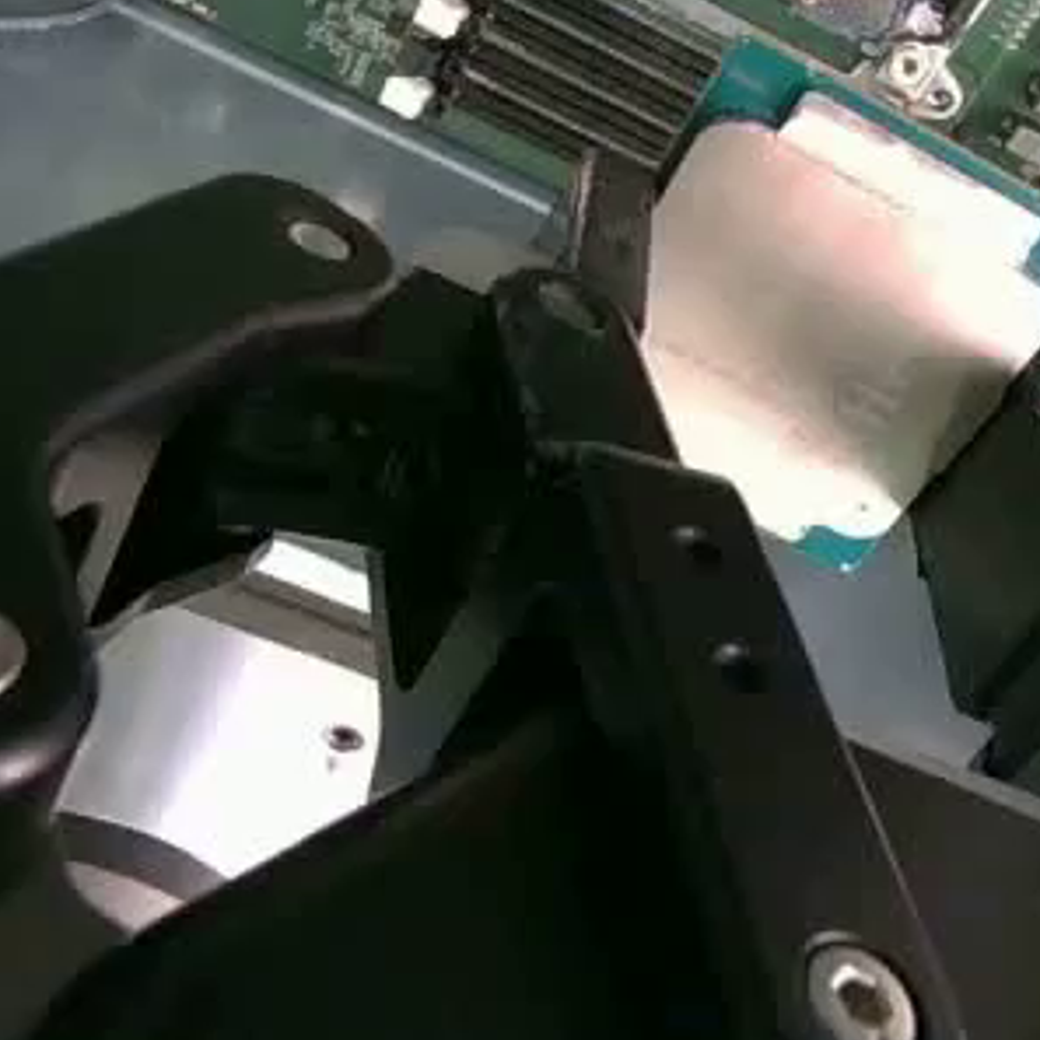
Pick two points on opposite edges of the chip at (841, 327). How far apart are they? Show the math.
True size ≈ 4.1 cm
Edges: (654, 223), (990, 411)
Size in the image = √((990 − 654)² + (411 − 223)²) = 385 px
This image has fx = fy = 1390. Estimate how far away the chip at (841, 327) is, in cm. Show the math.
Distance from the camera = focal length × true size / size in the image = 1390 × 4.1 / 385 = 14.8 cm
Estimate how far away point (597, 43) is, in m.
0.305
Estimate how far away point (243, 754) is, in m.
0.390
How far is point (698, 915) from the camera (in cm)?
6.4
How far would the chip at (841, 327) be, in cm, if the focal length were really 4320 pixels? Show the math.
Distance from the camera = focal length × true size / size in the image = 4320 × 4.1 / 385 = 46.0 cm
